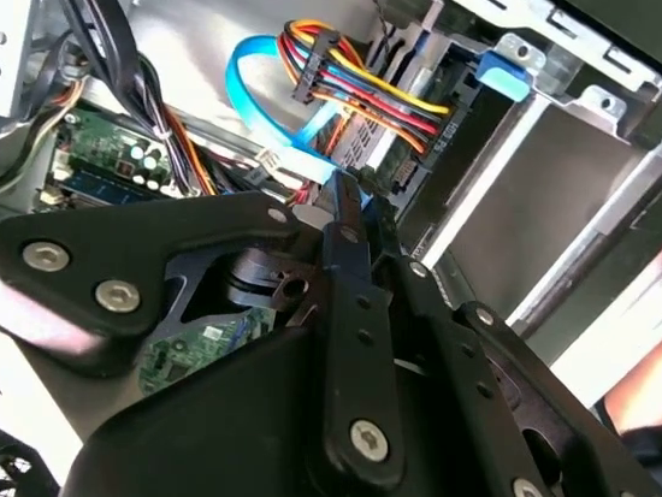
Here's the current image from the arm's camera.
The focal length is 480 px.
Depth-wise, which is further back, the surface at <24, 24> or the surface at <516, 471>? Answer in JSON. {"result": "surface at <24, 24>"}
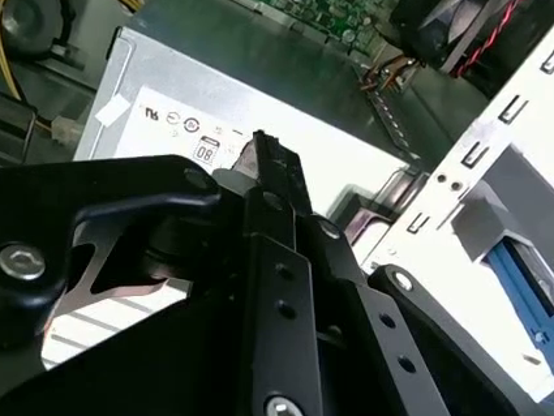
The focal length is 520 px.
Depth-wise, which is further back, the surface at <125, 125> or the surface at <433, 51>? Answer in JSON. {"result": "surface at <433, 51>"}
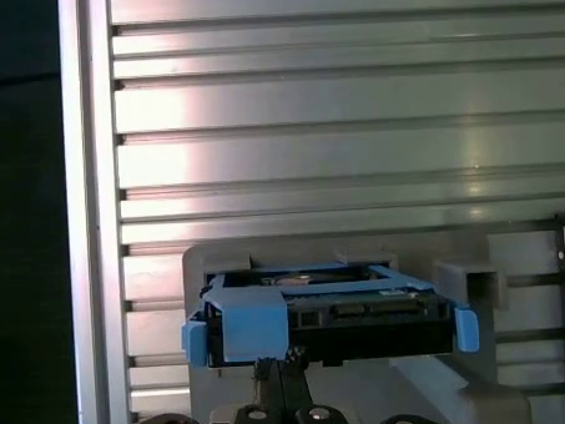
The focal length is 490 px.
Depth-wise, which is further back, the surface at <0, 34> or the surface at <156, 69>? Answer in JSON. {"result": "surface at <0, 34>"}
